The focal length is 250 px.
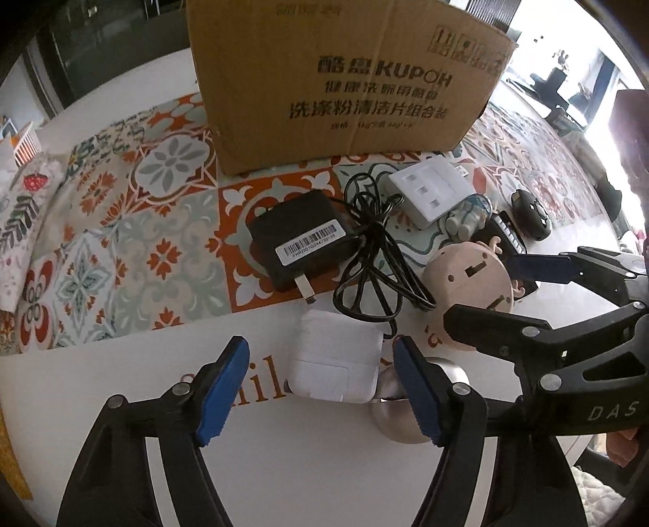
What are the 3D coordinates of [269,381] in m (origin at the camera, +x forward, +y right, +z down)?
(0.133, -0.030, 0.061)

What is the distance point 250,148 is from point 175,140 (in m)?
0.114

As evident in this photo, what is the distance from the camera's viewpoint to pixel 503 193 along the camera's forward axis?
0.705ft

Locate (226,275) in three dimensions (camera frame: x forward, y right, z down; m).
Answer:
(0.152, -0.062, 0.000)

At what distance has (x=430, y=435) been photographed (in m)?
0.064

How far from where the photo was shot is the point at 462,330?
0.315ft

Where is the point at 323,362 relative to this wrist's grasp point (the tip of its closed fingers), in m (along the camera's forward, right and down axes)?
(-0.019, 0.001, 0.006)

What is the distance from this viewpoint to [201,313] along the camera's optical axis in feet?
0.466

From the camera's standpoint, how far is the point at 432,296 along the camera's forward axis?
0.422 ft

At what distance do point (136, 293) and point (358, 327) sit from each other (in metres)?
0.150

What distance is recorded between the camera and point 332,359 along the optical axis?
113 millimetres

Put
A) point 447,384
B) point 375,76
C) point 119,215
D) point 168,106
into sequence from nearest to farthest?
point 447,384 → point 375,76 → point 119,215 → point 168,106

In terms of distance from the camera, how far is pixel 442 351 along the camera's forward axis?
0.150 metres

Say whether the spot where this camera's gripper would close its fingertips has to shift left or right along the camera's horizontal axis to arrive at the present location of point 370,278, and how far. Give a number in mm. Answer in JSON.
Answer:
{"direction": "right", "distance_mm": 31}

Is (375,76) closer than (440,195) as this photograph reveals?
Yes

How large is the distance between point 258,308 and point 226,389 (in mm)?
69

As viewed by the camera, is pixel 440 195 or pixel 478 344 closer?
pixel 478 344

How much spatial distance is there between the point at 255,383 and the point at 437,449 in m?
0.130

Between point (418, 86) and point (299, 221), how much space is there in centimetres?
13.2

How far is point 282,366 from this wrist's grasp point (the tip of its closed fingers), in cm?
3.0

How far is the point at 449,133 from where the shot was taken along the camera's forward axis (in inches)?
7.28

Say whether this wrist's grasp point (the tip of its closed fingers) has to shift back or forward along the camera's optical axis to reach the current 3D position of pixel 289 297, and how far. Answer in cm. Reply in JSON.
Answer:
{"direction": "forward", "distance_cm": 2.2}

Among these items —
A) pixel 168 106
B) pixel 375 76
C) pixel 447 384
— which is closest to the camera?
pixel 447 384

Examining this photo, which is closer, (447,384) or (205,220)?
(447,384)

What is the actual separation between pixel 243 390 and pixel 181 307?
0.065 meters

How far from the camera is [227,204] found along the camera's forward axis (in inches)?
6.70

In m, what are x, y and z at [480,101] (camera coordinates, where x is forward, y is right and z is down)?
(0.140, 0.135, -0.149)
